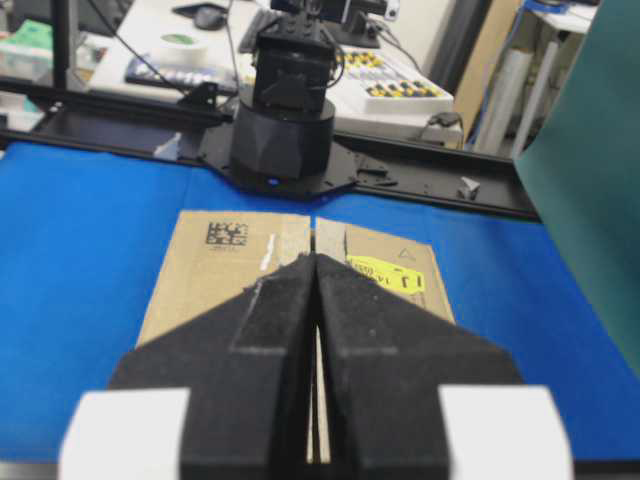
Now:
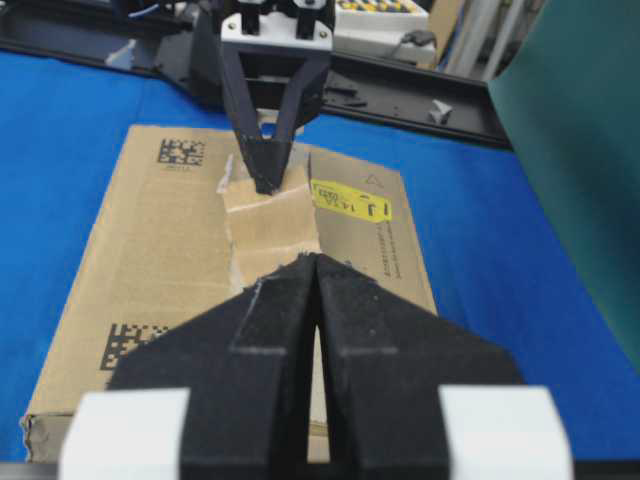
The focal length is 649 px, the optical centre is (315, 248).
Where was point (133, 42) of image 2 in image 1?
[178, 135]
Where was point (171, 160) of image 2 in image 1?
[218, 241]
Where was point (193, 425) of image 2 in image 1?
on the gripper
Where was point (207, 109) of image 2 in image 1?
[248, 193]
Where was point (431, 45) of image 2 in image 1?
[457, 125]
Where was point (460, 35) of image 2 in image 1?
[486, 114]
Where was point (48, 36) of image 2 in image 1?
[101, 133]
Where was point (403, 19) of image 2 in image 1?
[428, 103]
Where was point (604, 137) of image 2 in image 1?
[629, 206]
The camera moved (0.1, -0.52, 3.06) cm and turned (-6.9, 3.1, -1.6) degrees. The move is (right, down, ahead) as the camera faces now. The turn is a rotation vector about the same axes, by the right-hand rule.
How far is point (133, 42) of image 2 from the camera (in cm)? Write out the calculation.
Match in image 1: (178, 135)
Lens distortion: small
Corrected for the turn = (178, 135) rotated by (6.9, -3.1, 1.6) degrees = (141, 46)
Parallax in x = 141 - 133 = 8 px, too small to triangulate
Depth by eye ≈ 81.8 cm
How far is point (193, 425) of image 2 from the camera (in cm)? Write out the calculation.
Match in image 1: it moves with the camera, so can't triangulate
Depth by eye ≈ 8.0 cm
